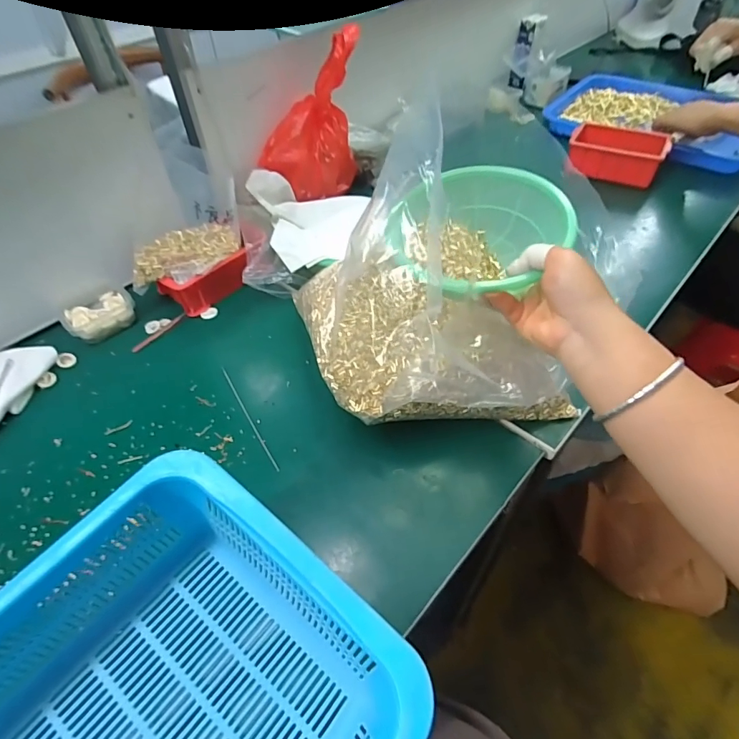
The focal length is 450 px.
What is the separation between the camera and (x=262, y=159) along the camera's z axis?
68.2 centimetres

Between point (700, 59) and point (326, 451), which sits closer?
point (326, 451)

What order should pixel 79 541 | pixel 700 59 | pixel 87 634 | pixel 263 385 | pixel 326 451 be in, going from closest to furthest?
pixel 79 541 < pixel 87 634 < pixel 326 451 < pixel 263 385 < pixel 700 59

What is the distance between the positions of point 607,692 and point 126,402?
117.7cm

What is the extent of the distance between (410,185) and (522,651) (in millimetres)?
1120

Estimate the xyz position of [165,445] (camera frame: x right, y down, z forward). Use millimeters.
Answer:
(-213, 79, 469)

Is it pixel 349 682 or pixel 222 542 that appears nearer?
pixel 349 682

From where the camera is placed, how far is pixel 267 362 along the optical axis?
0.541 meters

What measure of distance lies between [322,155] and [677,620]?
125.8 cm

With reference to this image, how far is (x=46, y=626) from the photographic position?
298mm

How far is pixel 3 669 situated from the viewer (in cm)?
28.9

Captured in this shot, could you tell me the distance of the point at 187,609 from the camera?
34.1 centimetres

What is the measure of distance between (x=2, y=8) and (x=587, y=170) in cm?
217.6

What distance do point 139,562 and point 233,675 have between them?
10.7cm

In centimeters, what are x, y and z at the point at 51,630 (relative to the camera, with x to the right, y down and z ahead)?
(-21.5, 17.6, 30.3)

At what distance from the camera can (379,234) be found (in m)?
0.381

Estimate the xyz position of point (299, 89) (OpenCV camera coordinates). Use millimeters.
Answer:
(-116, -465, 745)

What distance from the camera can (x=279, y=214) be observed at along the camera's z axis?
0.625 meters

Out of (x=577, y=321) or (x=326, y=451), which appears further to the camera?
(x=326, y=451)

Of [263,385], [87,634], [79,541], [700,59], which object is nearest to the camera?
[79,541]

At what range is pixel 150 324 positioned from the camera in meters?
0.584

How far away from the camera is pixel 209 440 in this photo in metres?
0.469

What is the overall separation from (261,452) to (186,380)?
14.4 centimetres
